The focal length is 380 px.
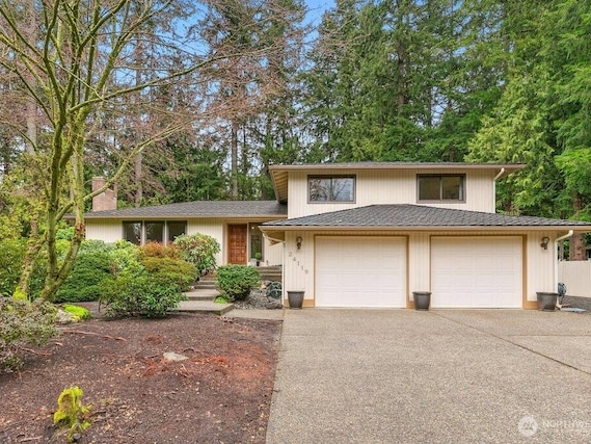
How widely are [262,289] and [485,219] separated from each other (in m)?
6.77

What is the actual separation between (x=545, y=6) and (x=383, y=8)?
321 inches

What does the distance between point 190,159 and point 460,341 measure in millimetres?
20431

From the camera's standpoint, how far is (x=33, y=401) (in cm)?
317

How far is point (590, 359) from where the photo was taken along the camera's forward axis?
5.08 m

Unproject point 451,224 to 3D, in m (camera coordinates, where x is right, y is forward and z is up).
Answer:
(3.82, 9.51, -0.05)

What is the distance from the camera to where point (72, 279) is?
32.5ft

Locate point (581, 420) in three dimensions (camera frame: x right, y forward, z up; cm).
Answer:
(236, 323, -164)

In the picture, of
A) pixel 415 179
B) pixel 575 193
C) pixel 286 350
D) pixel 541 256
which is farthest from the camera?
pixel 575 193

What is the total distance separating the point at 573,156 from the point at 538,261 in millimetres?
5493

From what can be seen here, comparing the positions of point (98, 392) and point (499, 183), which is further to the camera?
point (499, 183)

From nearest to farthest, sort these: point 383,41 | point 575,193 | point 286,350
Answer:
point 286,350
point 575,193
point 383,41

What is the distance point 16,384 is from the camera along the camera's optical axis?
11.4ft

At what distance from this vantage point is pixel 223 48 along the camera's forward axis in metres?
4.79

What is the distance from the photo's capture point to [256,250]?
15.9 metres

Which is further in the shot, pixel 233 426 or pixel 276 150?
pixel 276 150

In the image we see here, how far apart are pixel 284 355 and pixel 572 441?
322 centimetres

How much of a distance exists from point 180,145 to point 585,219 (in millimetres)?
16741

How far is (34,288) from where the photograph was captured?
8.05 m

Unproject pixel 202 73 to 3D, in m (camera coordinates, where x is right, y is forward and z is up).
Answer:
(-1.27, 5.21, 2.02)

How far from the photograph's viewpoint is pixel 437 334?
6.66m

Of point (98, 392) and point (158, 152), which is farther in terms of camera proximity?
point (158, 152)

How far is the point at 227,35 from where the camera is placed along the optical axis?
489cm
